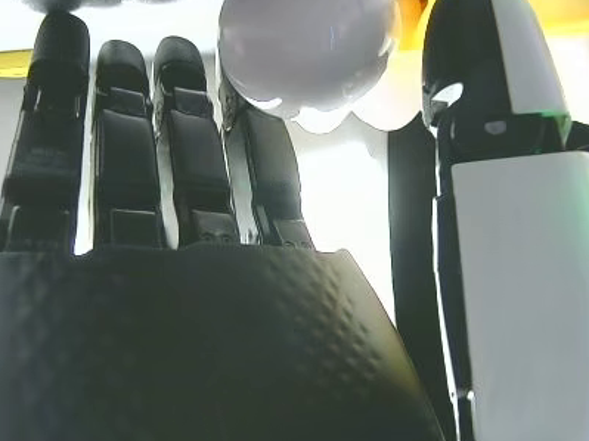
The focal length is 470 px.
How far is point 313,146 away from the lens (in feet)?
1.479

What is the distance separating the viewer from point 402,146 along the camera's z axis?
0.497 m

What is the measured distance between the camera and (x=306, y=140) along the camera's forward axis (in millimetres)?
447

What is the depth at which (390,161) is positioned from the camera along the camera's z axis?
1.628ft

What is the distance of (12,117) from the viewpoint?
0.317 m
